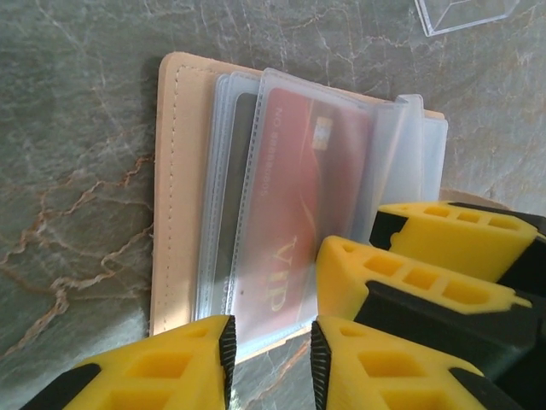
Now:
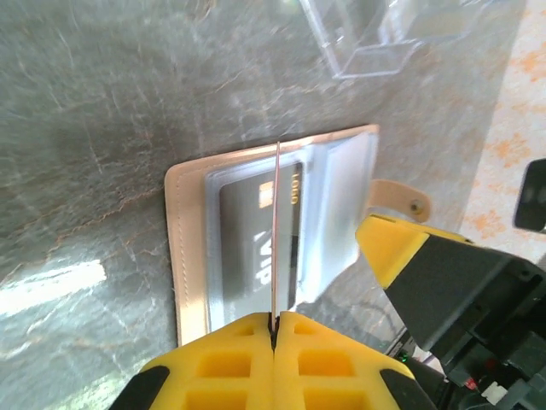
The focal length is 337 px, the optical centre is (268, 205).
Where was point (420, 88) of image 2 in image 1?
[516, 65]
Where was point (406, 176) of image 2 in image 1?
[498, 169]
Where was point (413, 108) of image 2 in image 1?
[508, 89]
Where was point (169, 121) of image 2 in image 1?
[255, 51]
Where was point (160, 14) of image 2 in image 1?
out of view
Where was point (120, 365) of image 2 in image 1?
hidden
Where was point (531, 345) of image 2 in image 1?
out of view
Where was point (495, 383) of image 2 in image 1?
out of view
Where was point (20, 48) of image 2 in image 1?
out of view
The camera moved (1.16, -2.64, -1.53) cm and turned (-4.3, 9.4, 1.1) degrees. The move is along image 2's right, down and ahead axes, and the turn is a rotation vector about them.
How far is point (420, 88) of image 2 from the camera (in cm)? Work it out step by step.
In image 1: (516, 65)
Lens distortion: small
With the camera's turn undone = (516, 65) rotated by (4.3, -9.4, -1.1) degrees = (443, 46)
Disparity in y = 46 - 88 = -42 px
Pixels from centre = 46 - 205 = -159 px
Depth = (focal length * move down - pixels from centre * move ahead) / disparity = (337 * (-2.64) - (-159) * (-1.53)) / (-42) = (-889.68 - 243.27) / (-42) = -1132.95 / (-42) = 27.0 cm
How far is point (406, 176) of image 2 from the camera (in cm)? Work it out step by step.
In image 1: (498, 169)
Lens distortion: small
With the camera's turn undone = (498, 169) rotated by (4.3, -9.4, -1.1) degrees = (426, 144)
Disparity in y = 144 - 176 = -32 px
Pixels from centre = 144 - 205 = -61 px
Depth = (focal length * move down - pixels from centre * move ahead) / disparity = (337 * (-2.64) - (-61) * (-1.53)) / (-32) = (-889.68 - 93.33) / (-32) = -983.01 / (-32) = 30.7 cm
